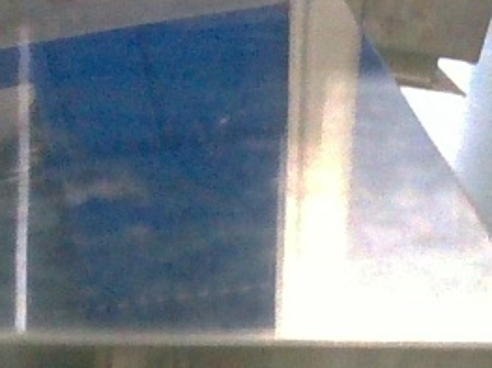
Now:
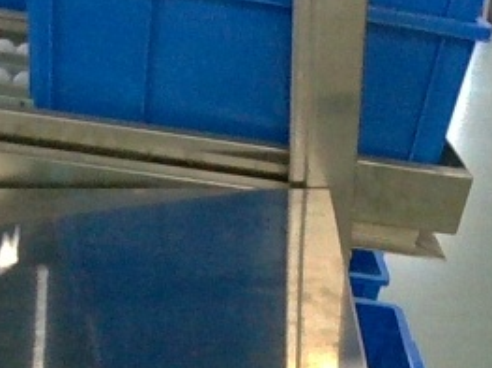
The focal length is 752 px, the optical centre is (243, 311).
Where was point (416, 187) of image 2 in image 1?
[432, 3]
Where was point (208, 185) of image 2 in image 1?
out of view
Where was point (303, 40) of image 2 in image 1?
out of view
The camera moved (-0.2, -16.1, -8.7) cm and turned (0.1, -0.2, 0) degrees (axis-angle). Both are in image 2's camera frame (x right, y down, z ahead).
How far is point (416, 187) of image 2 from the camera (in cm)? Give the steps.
Same point in image 1: (432, 3)
Lens distortion: small
Corrected for the turn = (432, 3) rotated by (-0.1, 0.2, 0) degrees = (435, 4)
Shift in y = 4 − 187 = -183 px
Pixels from centre = 4 − 311 = -307 px
Depth = (focal length × move down − pixels from centre × move ahead) ÷ shift = (752 × (-16.1) − (-307) × (-8.7)) ÷ (-183) = (-12107.2 − 2670.9) ÷ (-183) = -14778.1 ÷ (-183) = 80.8 cm
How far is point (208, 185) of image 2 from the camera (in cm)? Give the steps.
Same point in image 1: out of view, so can't triangulate
Depth by eye ≈ 76.5 cm
